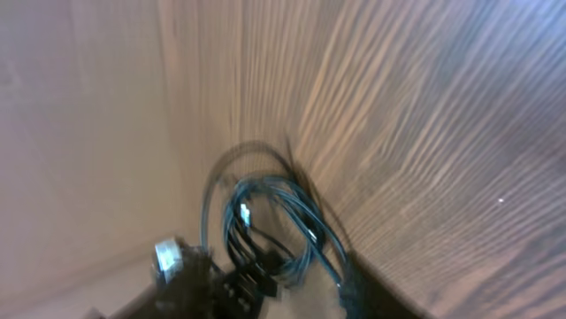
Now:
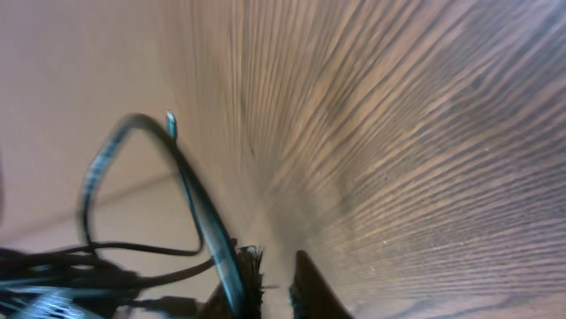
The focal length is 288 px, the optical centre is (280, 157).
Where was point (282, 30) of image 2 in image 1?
[267, 117]
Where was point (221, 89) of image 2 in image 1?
[222, 158]
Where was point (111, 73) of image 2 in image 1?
[126, 147]
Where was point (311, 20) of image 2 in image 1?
[286, 112]
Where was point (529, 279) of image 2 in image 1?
[435, 278]
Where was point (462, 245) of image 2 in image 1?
[396, 262]
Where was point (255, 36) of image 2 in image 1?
[248, 120]
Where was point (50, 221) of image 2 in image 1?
[45, 291]
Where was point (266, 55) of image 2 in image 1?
[257, 133]
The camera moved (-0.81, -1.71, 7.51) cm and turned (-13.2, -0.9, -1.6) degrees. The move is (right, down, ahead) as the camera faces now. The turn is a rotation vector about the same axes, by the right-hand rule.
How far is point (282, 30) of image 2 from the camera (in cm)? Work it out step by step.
In image 1: (267, 117)
Lens distortion: small
Corrected for the turn = (267, 117) rotated by (13.2, 0.9, 1.6) degrees = (273, 46)
Shift in y = 46 - 30 = 16 px
Pixels from centre = 46 - 157 = -111 px
Depth = (focal length * move down - pixels from centre * move ahead) / shift = (288 * (-1.71) - (-111) * 7.51) / 16 = (-492.48 - (-833.61)) / 16 = 341.13 / 16 = 21.3 cm
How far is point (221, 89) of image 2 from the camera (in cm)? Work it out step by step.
In image 1: (222, 158)
Lens distortion: small
Corrected for the turn = (222, 158) rotated by (13.2, 0.9, 1.6) degrees = (226, 89)
Shift in x = 226 - 221 = 5 px, too small to triangulate
Depth: about 36.5 cm
